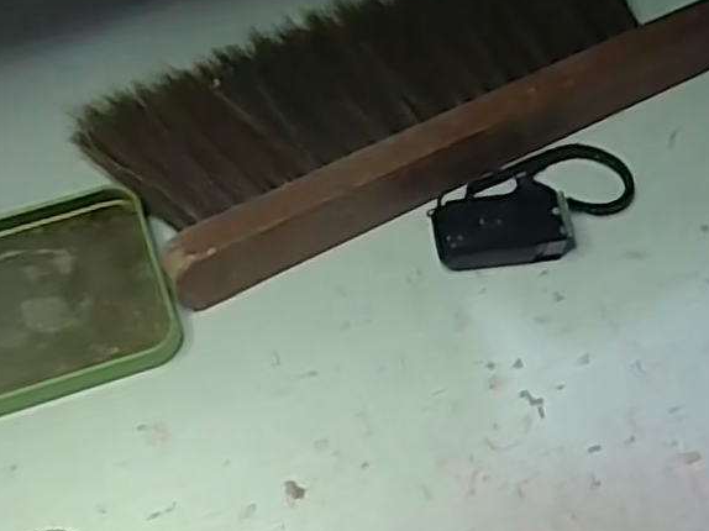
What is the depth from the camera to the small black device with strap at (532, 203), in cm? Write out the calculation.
Opposite edges: (438, 257), (631, 173)
Real size across the view ≈ 7.5 cm
Apparent size = √((631 - 438)² + (257 - 173)²) = 210 px
Focal length ≈ 850 px
Depth = focal length × real size / apparent size = 850 × 7.5 / 210 = 30.4 cm
